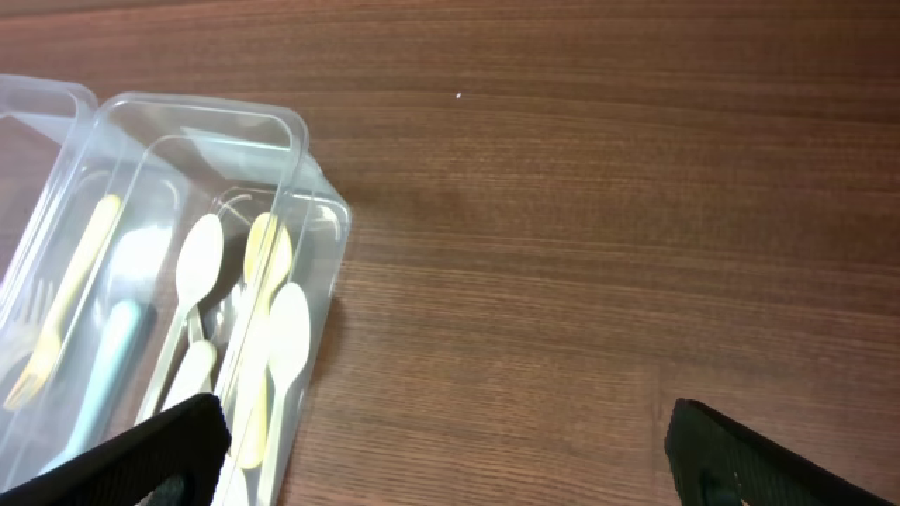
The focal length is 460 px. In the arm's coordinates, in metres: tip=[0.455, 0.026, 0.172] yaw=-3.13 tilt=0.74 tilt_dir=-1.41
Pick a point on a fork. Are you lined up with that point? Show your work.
Fork: at (23, 328)
Going straight down, the gripper lands at: (488, 401)
Error right in the picture: about -0.249 m
Error up in the picture: about 0.037 m
Picture right, in the arm's axes = (cos(yaw), sin(yaw)) = (cos(-3.13), sin(-3.13)) = (-1.000, -0.012)
Picture up, in the arm's axes = (-sin(yaw), cos(yaw)) = (0.012, -1.000)
Move = error right * picture right + error up * picture up = -0.249 * (-1.000, -0.012) + 0.037 * (0.012, -1.000) = (0.249, -0.034) m
Goal = tip + move = (0.455, 0.026) + (0.249, -0.034) = (0.704, -0.008) m
Distance to move = sqrt(0.249^2 + (-0.034)^2) = 0.251 m
Lined up (within 0.02 m)? 0.251 >= 0.02, so no
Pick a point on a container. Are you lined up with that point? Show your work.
Container: at (191, 156)
Going straight down, the gripper lands at: (488, 401)
Error right in the picture: about -0.188 m
Error up in the picture: about 0.151 m
Picture right, in the arm's axes = (cos(yaw), sin(yaw)) = (cos(-3.13), sin(-3.13)) = (-1.000, -0.012)
Picture up, in the arm's axes = (-sin(yaw), cos(yaw)) = (0.012, -1.000)
Move = error right * picture right + error up * picture up = -0.188 * (-1.000, -0.012) + 0.151 * (0.012, -1.000) = (0.190, -0.149) m
Goal = tip + move = (0.455, 0.026) + (0.190, -0.149) = (0.645, -0.123) m
Distance to move = sqrt(0.190^2 + (-0.149)^2) = 0.241 m
Lined up (within 0.02 m)? 0.241 >= 0.02, so no
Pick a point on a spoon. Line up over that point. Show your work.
Spoon: at (204, 241)
Going straight down, the gripper lands at: (488, 401)
Error right in the picture: about -0.187 m
Error up in the picture: about 0.101 m
Picture right, in the arm's axes = (cos(yaw), sin(yaw)) = (cos(-3.13), sin(-3.13)) = (-1.000, -0.012)
Picture up, in the arm's axes = (-sin(yaw), cos(yaw)) = (0.012, -1.000)
Move = error right * picture right + error up * picture up = -0.187 * (-1.000, -0.012) + 0.101 * (0.012, -1.000) = (0.188, -0.099) m
Goal = tip + move = (0.455, 0.026) + (0.188, -0.099) = (0.643, -0.073) m
Distance to move = sqrt(0.188^2 + (-0.099)^2) = 0.212 m
Lined up before the move (within 0.02 m)? 0.212 >= 0.02, so no
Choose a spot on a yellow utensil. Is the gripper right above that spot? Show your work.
Yellow utensil: at (48, 346)
Going straight down, the gripper lands at: (488, 401)
Error right in the picture: about -0.308 m
Error up in the picture: about 0.034 m
Picture right, in the arm's axes = (cos(yaw), sin(yaw)) = (cos(-3.13), sin(-3.13)) = (-1.000, -0.012)
Picture up, in the arm's axes = (-sin(yaw), cos(yaw)) = (0.012, -1.000)
Move = error right * picture right + error up * picture up = -0.308 * (-1.000, -0.012) + 0.034 * (0.012, -1.000) = (0.308, -0.030) m
Goal = tip + move = (0.455, 0.026) + (0.308, -0.030) = (0.763, -0.004) m
Distance to move = sqrt(0.308^2 + (-0.030)^2) = 0.309 m
Lined up (within 0.02 m)? 0.309 >= 0.02, so no
